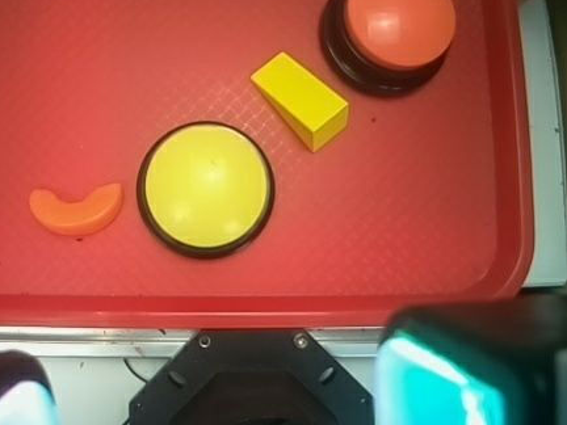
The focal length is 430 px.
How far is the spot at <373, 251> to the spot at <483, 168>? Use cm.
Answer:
They're about 9.7 centimetres apart.
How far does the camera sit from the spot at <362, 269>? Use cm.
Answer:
Looks like 29.3 centimetres.
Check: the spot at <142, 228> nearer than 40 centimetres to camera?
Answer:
Yes
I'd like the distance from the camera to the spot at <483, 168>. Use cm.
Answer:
That's 31.2 centimetres.
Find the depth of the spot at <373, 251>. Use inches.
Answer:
The depth is 11.6 inches.
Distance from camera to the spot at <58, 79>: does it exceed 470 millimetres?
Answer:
No
